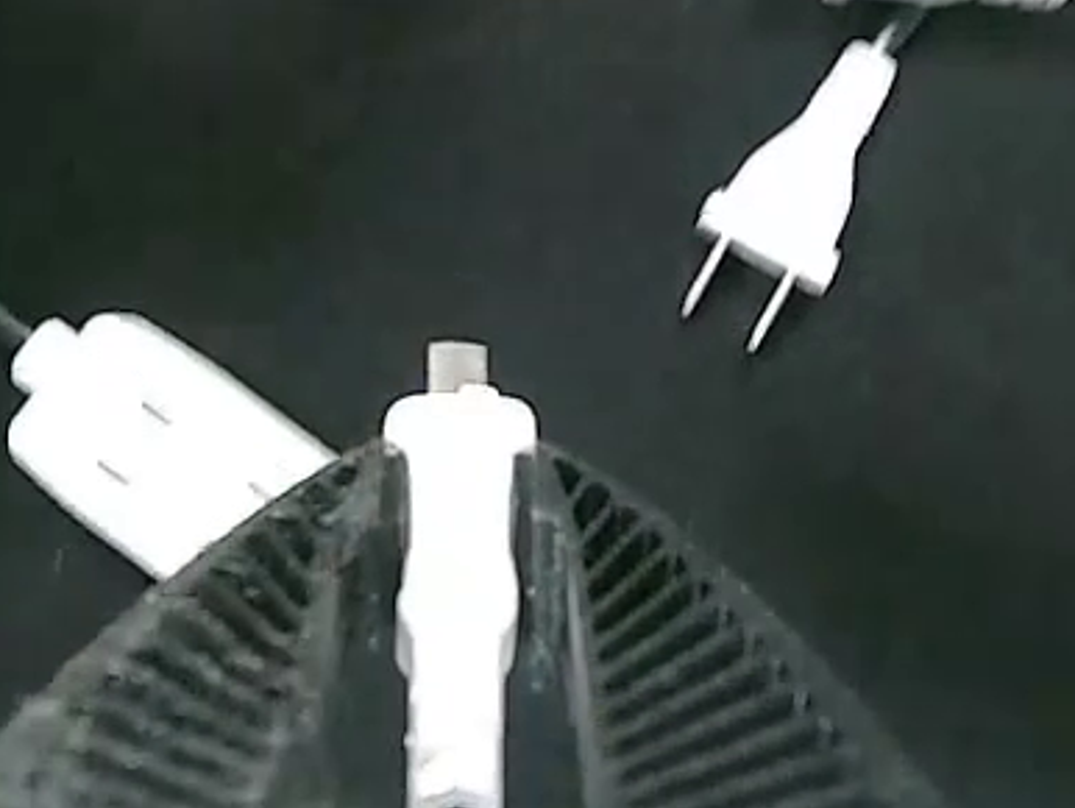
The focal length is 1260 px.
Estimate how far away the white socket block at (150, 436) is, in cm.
19.9
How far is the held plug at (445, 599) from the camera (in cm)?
12.3
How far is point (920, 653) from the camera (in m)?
0.222
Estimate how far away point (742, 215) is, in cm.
21.0
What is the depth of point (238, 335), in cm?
22.2
